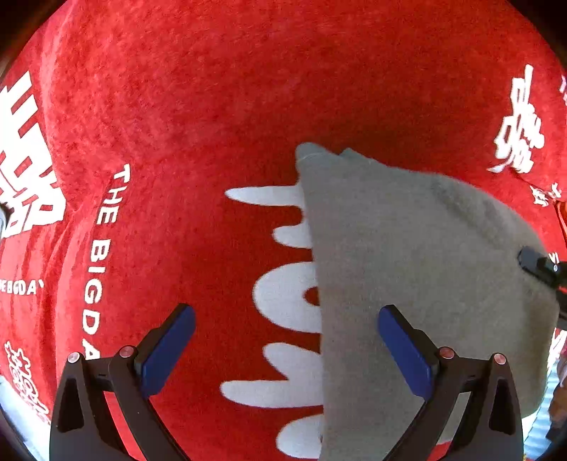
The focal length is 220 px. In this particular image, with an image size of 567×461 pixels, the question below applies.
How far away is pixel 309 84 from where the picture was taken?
13.2 cm

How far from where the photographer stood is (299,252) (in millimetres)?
181

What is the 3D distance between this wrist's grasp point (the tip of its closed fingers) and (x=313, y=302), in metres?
0.043

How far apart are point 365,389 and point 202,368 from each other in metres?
0.122

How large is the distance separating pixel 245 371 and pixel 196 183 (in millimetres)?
182

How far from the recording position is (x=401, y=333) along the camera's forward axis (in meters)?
0.081

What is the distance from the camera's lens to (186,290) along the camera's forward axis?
6.58 inches

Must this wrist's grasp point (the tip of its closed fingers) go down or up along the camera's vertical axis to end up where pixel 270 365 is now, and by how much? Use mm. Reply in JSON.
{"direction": "down", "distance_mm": 58}

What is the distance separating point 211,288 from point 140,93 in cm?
17.4

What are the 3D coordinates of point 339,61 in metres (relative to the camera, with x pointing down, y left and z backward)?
(-0.126, -0.039, -0.112)

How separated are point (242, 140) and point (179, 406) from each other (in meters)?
0.245

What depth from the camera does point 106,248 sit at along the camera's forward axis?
0.181 meters

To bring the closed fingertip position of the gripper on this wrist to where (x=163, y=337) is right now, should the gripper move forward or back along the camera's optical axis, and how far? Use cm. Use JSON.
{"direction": "back", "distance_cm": 5.4}

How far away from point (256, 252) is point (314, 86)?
14.2 centimetres

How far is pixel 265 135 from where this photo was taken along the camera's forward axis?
0.185m

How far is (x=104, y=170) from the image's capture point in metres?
0.205

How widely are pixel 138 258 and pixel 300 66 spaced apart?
0.215 m

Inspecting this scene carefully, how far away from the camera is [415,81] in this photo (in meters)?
0.115

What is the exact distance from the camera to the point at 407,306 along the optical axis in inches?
5.29

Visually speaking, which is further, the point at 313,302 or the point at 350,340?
the point at 313,302

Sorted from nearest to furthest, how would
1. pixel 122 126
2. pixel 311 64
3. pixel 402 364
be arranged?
1. pixel 402 364
2. pixel 311 64
3. pixel 122 126

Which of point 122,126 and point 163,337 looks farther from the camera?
point 122,126

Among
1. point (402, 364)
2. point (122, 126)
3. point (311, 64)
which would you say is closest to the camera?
point (402, 364)

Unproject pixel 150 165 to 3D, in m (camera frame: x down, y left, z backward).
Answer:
(-0.089, 0.156, -0.211)

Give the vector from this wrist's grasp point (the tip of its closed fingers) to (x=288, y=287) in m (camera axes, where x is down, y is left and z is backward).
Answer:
(0.001, -0.004, -0.039)

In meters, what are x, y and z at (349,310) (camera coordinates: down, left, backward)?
(0.049, -0.046, -0.145)

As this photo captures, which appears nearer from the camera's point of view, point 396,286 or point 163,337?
point 163,337
